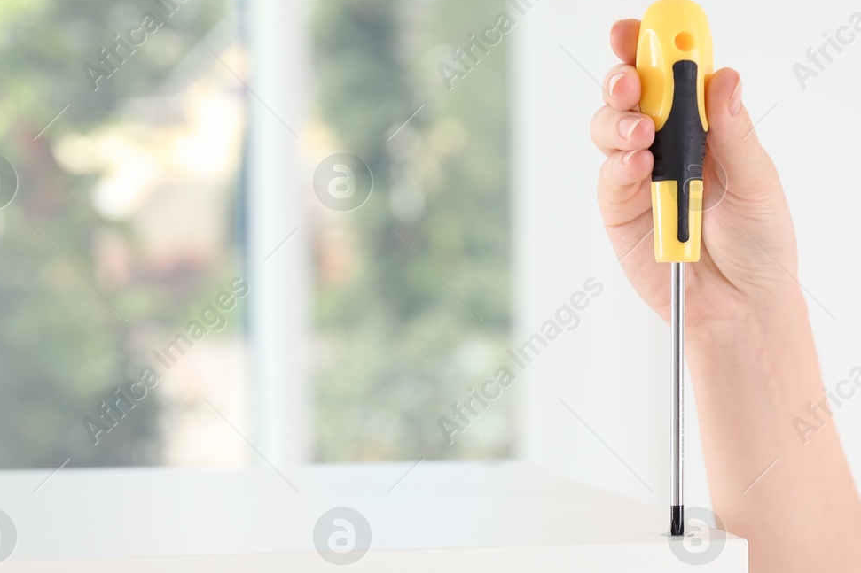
Report the depth value at the black rubber grip on handle @ x=681, y=140. [millimetres] No need to be exact.
705 mm
Report the depth value at the screwdriver @ x=677, y=173. [millimetres] No need to be exact.
700 mm
Report the depth value at point x=847, y=560. [millimetres] No need to be exact.
971 mm
Report the depth value at point x=684, y=214. [millimetres] No need to be exact.
691 mm
Report the depth value at point x=661, y=91. [millimetres] No need to be exact.
707 mm
Report the depth value at point x=731, y=406. [millimetres] No need to be exact.
923 mm
Q: distance between the black rubber grip on handle @ x=681, y=140 and point x=731, y=406? [millimetres] No need to be exact.
257 mm
